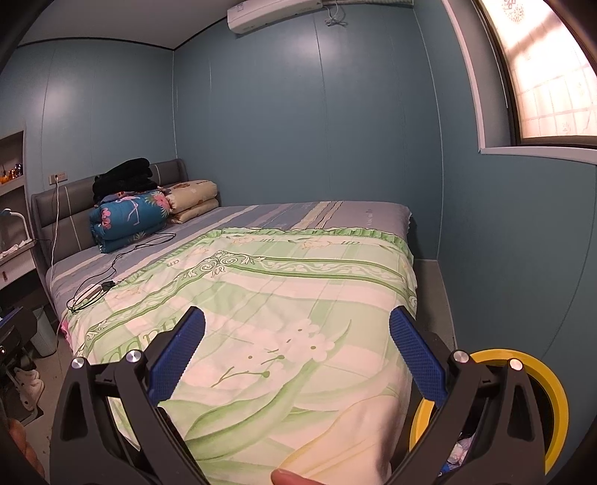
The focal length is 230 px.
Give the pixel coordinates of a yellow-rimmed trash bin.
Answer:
[552, 402]

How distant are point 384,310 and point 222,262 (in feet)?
1.926

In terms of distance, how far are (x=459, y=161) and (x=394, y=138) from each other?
0.606 meters

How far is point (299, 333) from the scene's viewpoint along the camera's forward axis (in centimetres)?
41.5

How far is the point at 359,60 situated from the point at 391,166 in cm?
89.2

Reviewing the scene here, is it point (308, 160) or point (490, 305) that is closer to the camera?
point (490, 305)

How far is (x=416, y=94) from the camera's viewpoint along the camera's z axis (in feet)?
4.081

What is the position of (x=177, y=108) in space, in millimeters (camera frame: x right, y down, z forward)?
(-1446, -1607, 2133)

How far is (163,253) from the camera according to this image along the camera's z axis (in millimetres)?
1103

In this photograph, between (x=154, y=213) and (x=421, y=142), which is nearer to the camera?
(x=421, y=142)

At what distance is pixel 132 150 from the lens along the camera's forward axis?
70.61 inches

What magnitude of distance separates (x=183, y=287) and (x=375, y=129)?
158.2 cm

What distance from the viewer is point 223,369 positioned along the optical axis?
0.343 m

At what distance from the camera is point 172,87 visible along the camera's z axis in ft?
6.714

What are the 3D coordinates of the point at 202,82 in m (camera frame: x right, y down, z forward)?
(-1.039, -1.735, 1.882)

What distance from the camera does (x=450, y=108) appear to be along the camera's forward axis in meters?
0.954

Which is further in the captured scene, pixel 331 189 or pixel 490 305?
pixel 331 189

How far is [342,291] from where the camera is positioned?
51.5 cm

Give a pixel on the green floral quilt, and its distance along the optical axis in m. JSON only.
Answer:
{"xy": [284, 299], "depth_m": 0.545}
